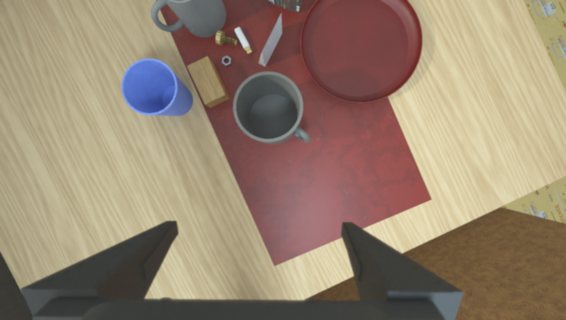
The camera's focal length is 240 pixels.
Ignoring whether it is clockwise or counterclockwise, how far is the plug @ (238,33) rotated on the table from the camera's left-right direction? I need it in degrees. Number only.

62

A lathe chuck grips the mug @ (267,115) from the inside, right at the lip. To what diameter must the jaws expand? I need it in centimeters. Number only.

9

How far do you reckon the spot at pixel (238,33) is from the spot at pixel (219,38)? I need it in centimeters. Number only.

4

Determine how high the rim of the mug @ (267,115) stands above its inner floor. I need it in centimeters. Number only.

11

